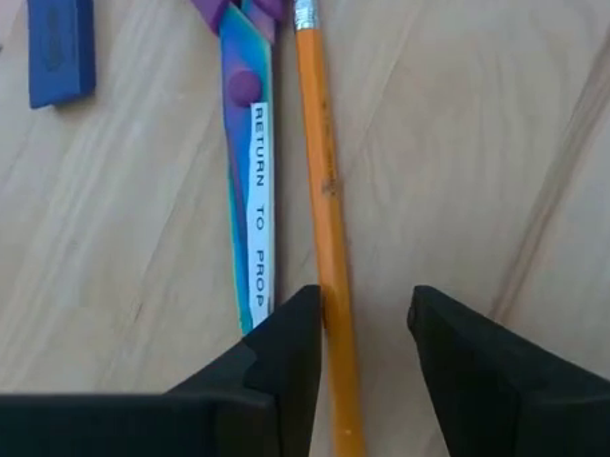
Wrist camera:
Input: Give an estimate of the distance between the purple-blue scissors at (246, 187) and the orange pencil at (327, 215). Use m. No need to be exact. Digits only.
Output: 0.02
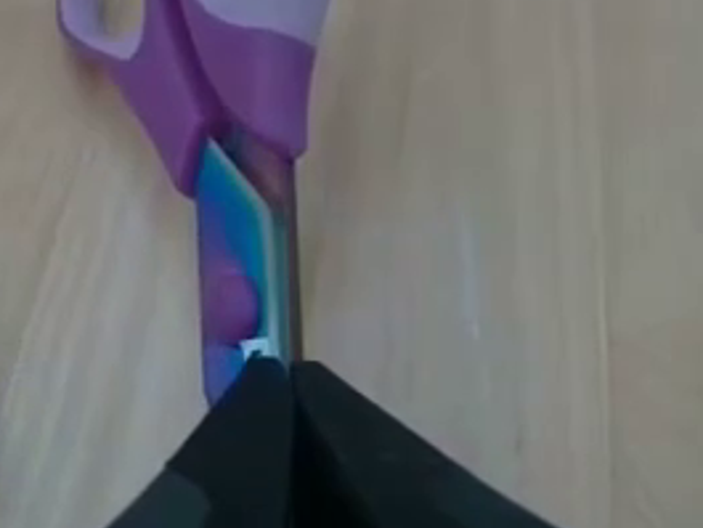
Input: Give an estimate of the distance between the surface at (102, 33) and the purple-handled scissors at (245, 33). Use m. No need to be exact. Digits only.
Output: 0.05
